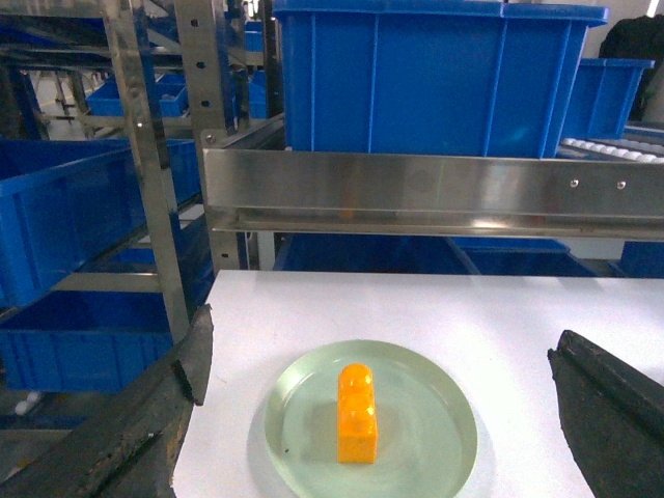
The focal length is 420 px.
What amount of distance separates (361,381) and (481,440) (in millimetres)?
125

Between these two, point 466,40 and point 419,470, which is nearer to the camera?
point 419,470

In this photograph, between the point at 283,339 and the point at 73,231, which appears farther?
the point at 73,231

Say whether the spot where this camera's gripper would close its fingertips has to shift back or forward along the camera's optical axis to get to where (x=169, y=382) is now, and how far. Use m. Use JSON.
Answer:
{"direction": "back", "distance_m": 0.020}

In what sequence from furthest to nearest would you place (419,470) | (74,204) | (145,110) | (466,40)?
1. (74,204)
2. (145,110)
3. (466,40)
4. (419,470)

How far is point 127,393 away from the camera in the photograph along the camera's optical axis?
0.08 m

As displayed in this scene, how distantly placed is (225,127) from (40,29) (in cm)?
34.5

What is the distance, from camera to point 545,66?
0.46 metres

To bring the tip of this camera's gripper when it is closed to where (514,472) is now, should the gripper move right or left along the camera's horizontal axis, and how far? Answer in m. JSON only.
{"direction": "right", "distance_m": 0.133}

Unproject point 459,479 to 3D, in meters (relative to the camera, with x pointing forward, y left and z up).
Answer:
(0.322, -0.091, -0.172)

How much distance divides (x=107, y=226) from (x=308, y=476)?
0.67m

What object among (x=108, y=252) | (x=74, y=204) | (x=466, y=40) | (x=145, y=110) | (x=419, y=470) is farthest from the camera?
(x=108, y=252)

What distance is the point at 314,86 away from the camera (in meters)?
0.47

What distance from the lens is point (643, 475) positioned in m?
0.08

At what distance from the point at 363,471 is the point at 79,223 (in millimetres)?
628

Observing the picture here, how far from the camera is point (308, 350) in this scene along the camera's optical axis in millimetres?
462

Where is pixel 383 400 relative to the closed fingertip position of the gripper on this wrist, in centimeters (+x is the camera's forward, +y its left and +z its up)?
(29.7, -3.1, -11.4)

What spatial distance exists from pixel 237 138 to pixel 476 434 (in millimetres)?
474

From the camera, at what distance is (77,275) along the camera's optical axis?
700mm

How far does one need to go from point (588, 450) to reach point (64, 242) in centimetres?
75.9

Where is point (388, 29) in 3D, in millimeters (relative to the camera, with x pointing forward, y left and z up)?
(444, -50, 244)

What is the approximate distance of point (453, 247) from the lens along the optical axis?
86.7 centimetres

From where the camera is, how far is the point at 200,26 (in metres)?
0.54

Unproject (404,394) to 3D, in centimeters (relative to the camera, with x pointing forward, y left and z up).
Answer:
(40.4, -6.1, -13.3)

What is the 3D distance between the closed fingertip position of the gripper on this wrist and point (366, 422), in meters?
0.24

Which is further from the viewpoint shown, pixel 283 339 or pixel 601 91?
pixel 601 91

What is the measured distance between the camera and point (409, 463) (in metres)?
0.34
